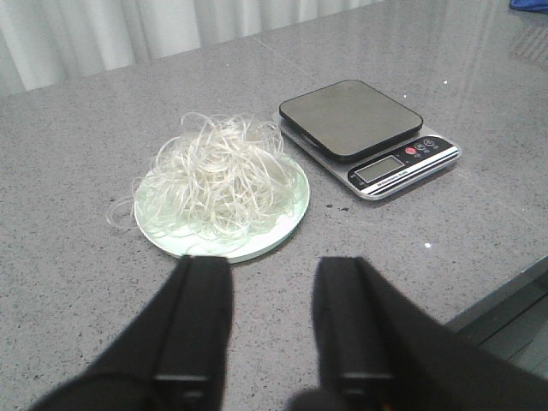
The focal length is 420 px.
[request] Compute the depth of the point at column 439, row 238 in camera coordinates.
[reply] about 16.1 inches
[request] Is the scale at column 352, row 121 farther from the camera than the point at column 503, row 392, or is it the other way around?
[reply] the scale at column 352, row 121
[request] Depth to the point at column 515, row 396, please.
[reply] about 2.5 inches
[request] Does the point at column 159, row 390 appear closer to the camera than the point at column 130, row 80 in this picture?
[reply] yes
[request] How long would a straight line from the scale at column 352, row 121 to the point at column 370, row 143 be?
[reply] about 1.9 inches
[request] checking depth order, the point at column 370, row 143 or the point at column 23, row 135 nearer the camera?
[reply] the point at column 370, row 143
[request] Now find how far the point at column 515, row 396 is from the point at column 23, row 135.
[reply] about 25.6 inches
[request] Estimate the true distance between the point at column 503, row 392 and the point at column 439, row 238.
[reply] about 14.5 inches
